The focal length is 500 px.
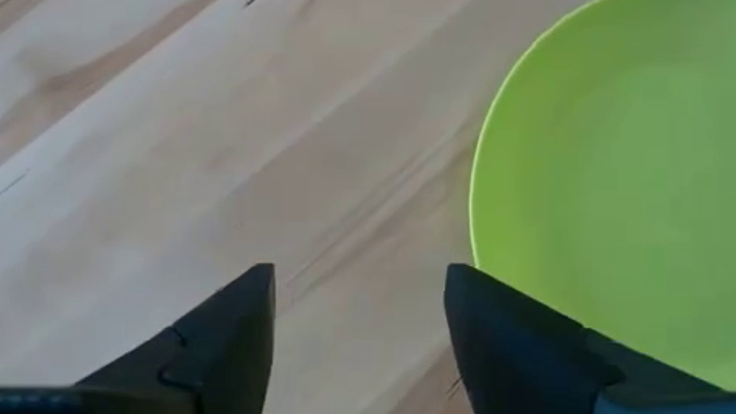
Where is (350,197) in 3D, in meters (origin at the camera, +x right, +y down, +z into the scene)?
(-0.010, -0.005, 0.274)

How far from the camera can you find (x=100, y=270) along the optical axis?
10.07 inches

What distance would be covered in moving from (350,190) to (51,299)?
0.17 metres

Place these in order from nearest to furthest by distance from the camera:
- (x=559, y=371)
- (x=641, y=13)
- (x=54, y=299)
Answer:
(x=559, y=371) → (x=54, y=299) → (x=641, y=13)

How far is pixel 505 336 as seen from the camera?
3.22 inches

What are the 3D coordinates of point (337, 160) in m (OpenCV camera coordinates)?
(-0.017, -0.025, 0.274)

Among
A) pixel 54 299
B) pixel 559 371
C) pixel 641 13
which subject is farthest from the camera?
pixel 641 13

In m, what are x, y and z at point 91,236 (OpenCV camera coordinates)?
(-0.149, 0.016, 0.256)

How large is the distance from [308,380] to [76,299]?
0.13 metres

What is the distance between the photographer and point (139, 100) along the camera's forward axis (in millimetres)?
262

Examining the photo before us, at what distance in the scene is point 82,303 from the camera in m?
0.25

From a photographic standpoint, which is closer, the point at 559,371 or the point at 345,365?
the point at 559,371

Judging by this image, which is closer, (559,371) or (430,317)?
(559,371)

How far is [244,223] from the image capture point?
0.873 feet

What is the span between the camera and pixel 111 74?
10.25 inches

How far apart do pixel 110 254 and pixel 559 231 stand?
9.60 inches

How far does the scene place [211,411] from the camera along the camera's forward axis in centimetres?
6.0

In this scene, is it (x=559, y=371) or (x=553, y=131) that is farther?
(x=553, y=131)

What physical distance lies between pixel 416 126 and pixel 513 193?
0.207ft

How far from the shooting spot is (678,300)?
0.29 meters

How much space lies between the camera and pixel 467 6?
287 mm

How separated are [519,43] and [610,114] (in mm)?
65

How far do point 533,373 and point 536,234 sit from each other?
8.35 inches
